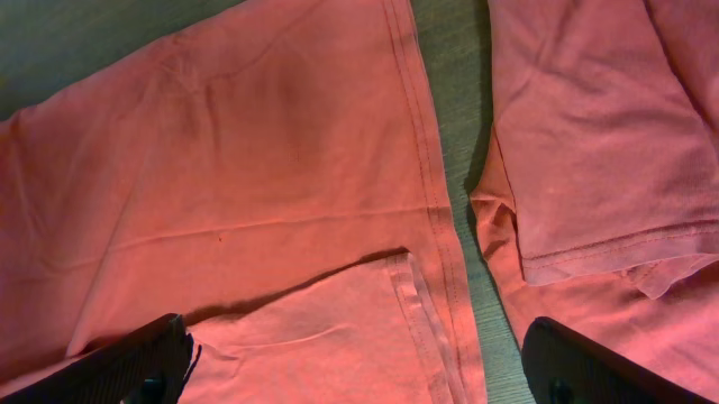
In the real scene, the surface at (x=702, y=277) and the surface at (x=107, y=284) are separated by 40.7 centimetres, point to point.
The surface at (x=275, y=159) appears at a camera distance of 25.5 centimetres.
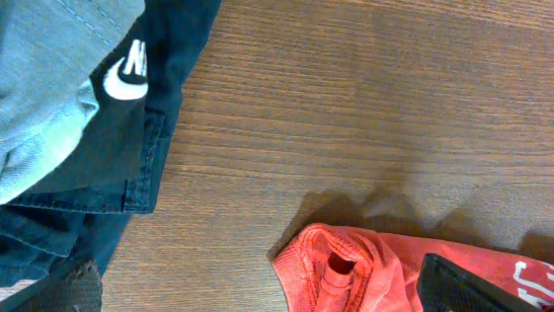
In the real scene, the surface at (x=208, y=300) and the surface at (x=552, y=41) are separated by 28.1 centimetres, point to point.
The surface at (x=494, y=53) appears at a camera distance of 21.5 centimetres.
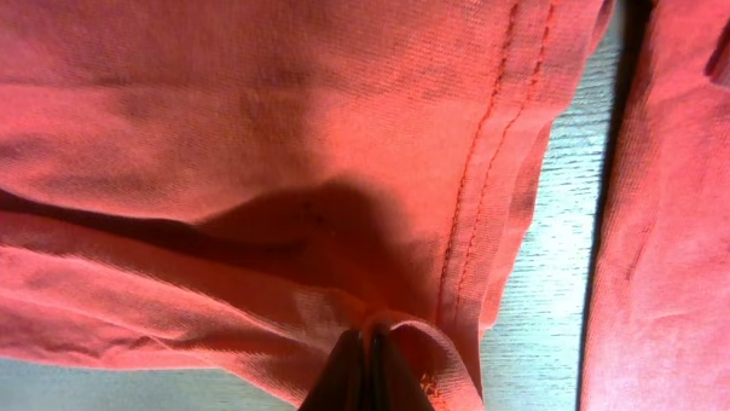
In the real scene, the surface at (x=573, y=377) and the surface at (x=631, y=40) are separated by 14.1 centimetres, point to point.
The surface at (x=117, y=287) appears at a camera distance of 14.8 centimetres.
